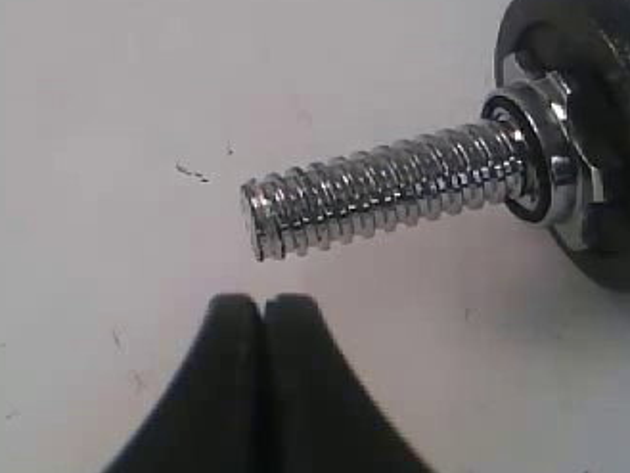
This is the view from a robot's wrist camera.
For the spot at pixel <345, 372> versus the chrome nut located at <556, 165>, the deeper object is the chrome nut located at <556, 165>.
The camera is separated from the bar located at <376, 190> by 23 centimetres.
The spot at pixel <506, 450> is at a depth of 24 centimetres.
The z-distance from the camera to the spot at pixel <368, 209> is 23 centimetres.
